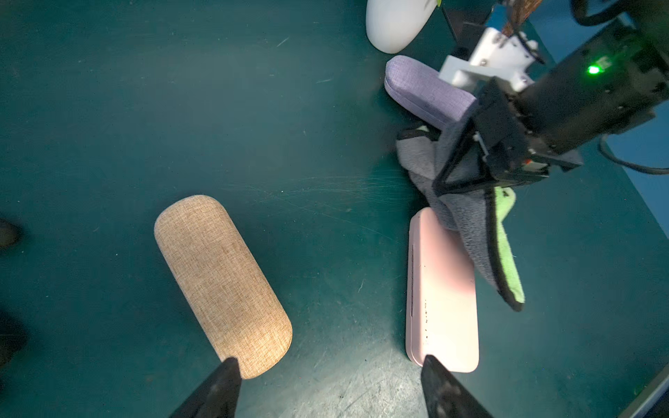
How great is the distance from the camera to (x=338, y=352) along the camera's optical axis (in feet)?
0.760

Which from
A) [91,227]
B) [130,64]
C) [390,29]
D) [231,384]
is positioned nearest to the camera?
[231,384]

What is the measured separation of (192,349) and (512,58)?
0.373 m

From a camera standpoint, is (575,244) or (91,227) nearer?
(91,227)

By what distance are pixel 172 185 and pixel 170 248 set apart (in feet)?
0.244

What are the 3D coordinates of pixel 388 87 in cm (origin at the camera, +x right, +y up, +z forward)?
(7.7, 15.6, 32.0)

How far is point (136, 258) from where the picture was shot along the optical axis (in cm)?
21.6

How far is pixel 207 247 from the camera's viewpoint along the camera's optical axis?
202 mm

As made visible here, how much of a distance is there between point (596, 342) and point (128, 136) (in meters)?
0.613

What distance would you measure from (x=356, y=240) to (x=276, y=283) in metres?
0.096

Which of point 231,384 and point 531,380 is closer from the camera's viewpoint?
point 231,384

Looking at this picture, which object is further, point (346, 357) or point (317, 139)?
point (317, 139)

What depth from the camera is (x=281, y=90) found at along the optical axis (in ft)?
0.980

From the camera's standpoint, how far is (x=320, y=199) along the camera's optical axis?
0.269m

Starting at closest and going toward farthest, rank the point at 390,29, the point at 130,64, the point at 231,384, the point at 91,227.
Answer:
the point at 231,384
the point at 91,227
the point at 130,64
the point at 390,29

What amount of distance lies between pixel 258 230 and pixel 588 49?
0.284m

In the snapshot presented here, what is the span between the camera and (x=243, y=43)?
306mm

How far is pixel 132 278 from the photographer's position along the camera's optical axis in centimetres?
21.2

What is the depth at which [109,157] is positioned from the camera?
0.769ft

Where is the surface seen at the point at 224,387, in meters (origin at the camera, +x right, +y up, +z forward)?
(-0.036, -0.056, 0.079)

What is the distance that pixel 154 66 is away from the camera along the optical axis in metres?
0.270

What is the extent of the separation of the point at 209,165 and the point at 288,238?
11.3 cm

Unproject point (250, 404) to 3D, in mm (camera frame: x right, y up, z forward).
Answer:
(-72, -161, 205)
